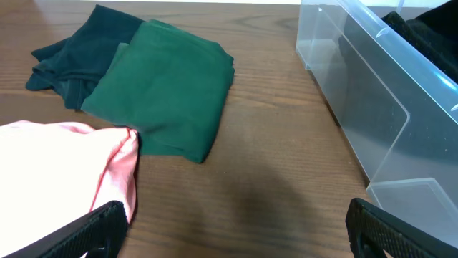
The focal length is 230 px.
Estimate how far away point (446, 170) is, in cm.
12.6
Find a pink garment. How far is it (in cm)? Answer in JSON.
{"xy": [67, 161], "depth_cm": 20.1}
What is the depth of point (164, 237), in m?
0.20
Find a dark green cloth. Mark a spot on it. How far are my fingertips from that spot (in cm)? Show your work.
Where the fingertips would meet: at (228, 212), depth ≈ 9.5 cm
Dark green cloth: at (159, 94), depth ≈ 23.8 cm
Forward = object depth - fingertip depth = 23.8 - 9.5 = 14.3 cm
Right of the fingertips ≈ -7.2 cm
Down from the fingertips ≈ -7.0 cm
Straight-line distance = √(forward² + right² + down²) = √(14.3² + (-7.2)² + (-7.0)²) = 17.5 cm
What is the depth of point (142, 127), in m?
0.23
